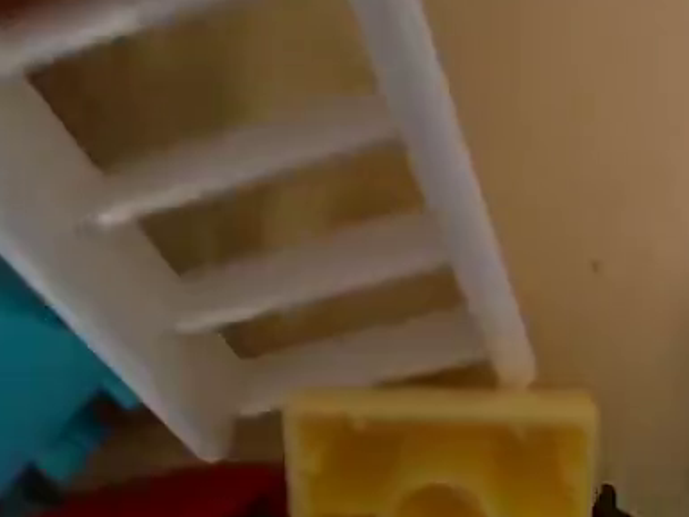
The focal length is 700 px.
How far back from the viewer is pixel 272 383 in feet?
0.281

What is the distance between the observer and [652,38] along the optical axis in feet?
0.255

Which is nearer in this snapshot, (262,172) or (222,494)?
(262,172)

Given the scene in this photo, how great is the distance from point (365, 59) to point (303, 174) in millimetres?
15

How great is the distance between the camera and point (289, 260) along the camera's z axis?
0.078m

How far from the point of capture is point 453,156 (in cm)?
6.3

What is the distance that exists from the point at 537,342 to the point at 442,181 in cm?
3.5

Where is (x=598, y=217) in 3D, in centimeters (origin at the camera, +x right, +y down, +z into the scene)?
(3.1, -0.5, 8.4)

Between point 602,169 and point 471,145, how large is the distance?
1.6 centimetres

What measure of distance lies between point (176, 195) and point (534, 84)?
43 mm

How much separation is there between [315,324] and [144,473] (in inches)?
1.31

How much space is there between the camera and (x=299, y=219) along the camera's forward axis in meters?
0.088

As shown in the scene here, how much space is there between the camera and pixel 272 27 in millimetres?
84

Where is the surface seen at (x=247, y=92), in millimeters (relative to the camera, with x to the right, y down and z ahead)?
(-11, -20, 86)

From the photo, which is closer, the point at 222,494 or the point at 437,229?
the point at 437,229

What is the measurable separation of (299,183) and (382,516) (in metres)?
0.040

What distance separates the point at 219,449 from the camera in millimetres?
83

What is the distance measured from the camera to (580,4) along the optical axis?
0.258 ft

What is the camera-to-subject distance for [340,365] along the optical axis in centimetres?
8.3

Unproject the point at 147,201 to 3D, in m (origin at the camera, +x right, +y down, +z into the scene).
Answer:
(-0.019, -0.005, 0.071)
